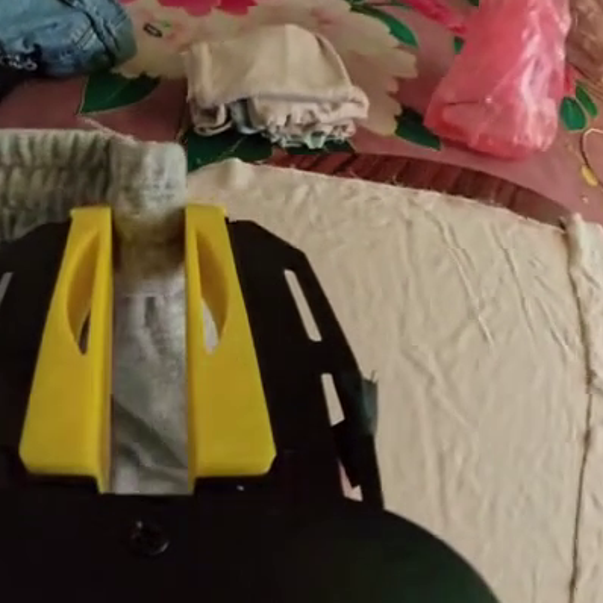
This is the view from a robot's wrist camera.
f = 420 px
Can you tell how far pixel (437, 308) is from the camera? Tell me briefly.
I'd say 50.8 cm.
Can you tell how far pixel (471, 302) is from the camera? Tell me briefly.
I'd say 52.9 cm.
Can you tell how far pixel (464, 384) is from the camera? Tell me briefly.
I'd say 48.6 cm.
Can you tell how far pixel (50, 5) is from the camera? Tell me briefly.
I'd say 46.8 cm.
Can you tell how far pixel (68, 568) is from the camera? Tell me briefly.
I'd say 4.3 cm.
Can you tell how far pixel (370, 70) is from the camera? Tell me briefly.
I'd say 77.9 cm.
